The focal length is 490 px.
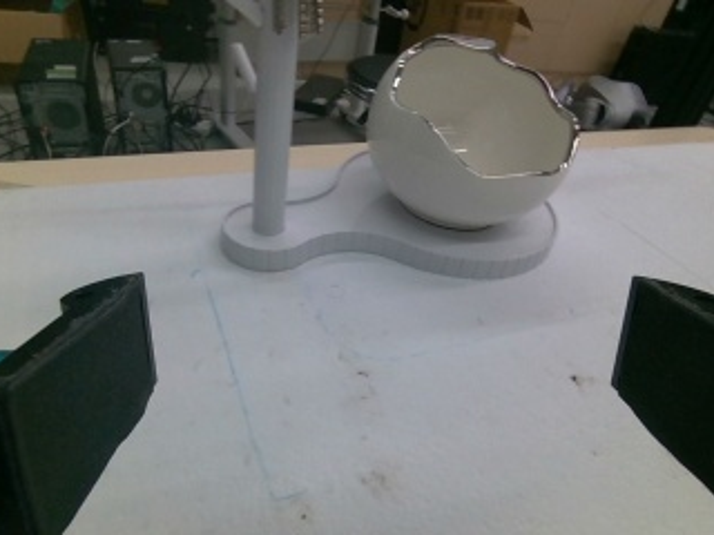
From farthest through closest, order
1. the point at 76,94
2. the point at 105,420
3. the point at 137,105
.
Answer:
the point at 137,105 → the point at 76,94 → the point at 105,420

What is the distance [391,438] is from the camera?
21.6cm

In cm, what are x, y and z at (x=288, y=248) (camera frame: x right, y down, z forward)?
(-4.2, -1.1, 29.4)

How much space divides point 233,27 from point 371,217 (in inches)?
60.11

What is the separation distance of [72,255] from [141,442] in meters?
0.14

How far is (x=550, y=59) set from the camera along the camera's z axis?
3.02 meters

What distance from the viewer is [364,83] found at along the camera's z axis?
1271 millimetres

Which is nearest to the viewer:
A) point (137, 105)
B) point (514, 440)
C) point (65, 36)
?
point (514, 440)

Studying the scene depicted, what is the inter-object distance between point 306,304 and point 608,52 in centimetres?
353.5

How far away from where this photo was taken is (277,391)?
0.745ft

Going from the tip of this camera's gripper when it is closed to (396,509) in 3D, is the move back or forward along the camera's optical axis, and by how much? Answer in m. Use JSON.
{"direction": "forward", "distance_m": 0.077}

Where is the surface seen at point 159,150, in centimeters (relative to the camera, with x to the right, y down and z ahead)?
(-66.5, -39.3, 159.5)

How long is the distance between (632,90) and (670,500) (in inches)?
95.78

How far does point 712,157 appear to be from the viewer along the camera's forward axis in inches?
22.51

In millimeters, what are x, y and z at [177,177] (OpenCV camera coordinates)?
(-150, -75, 395)

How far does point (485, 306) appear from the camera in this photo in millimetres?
300

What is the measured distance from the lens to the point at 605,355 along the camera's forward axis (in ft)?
0.92

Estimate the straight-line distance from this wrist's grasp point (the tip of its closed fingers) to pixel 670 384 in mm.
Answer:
58

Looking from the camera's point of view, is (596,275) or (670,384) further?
(596,275)

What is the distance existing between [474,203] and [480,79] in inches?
4.28

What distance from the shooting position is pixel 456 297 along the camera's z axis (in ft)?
0.99

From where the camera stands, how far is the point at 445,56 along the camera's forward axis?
12.99 inches

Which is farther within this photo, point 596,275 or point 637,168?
point 637,168

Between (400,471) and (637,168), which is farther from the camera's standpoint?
(637,168)

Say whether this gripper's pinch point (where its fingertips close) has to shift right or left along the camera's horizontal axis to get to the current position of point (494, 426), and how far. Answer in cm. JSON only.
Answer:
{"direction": "right", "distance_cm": 6.0}

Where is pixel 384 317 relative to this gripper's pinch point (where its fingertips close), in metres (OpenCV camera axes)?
(0.011, 0.021, 0.164)

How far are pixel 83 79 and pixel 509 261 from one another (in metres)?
1.35
